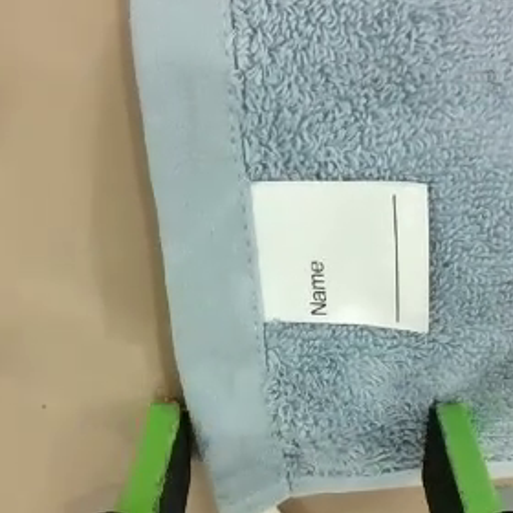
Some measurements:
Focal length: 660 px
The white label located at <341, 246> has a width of 3.4 centimetres.
